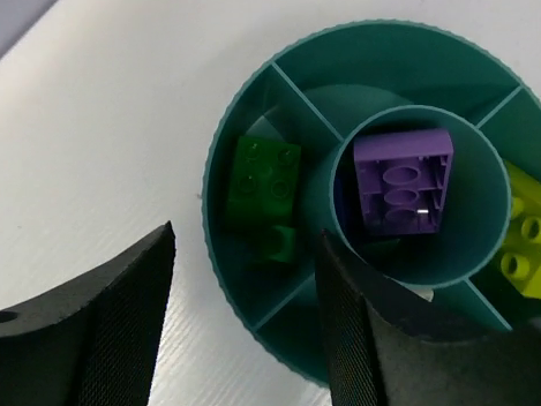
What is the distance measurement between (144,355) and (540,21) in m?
0.30

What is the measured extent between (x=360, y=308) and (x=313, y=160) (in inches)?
5.36

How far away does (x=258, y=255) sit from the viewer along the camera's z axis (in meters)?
0.21

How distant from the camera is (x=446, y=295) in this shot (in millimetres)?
186

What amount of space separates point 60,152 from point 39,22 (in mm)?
81

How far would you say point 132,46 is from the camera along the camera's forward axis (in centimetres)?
26.3

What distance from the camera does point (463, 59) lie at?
0.605 ft

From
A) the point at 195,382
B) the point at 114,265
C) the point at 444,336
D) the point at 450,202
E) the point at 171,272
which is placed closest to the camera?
the point at 444,336

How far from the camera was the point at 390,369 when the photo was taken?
67 millimetres

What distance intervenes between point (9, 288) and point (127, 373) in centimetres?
18.2

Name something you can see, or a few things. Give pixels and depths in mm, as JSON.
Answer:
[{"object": "bowl", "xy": [400, 30], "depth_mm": 179}, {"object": "purple brick", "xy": [404, 182], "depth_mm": 155}]

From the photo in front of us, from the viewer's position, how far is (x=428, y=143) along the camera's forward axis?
0.15 metres

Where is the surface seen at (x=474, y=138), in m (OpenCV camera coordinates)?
(0.069, -0.022, 0.152)

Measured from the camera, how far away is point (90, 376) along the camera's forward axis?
0.271 feet

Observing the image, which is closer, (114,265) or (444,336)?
(444,336)

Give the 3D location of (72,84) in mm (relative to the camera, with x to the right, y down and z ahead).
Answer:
(-117, -70, 259)

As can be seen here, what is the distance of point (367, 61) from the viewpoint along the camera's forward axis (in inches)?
8.19

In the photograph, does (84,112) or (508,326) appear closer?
(508,326)
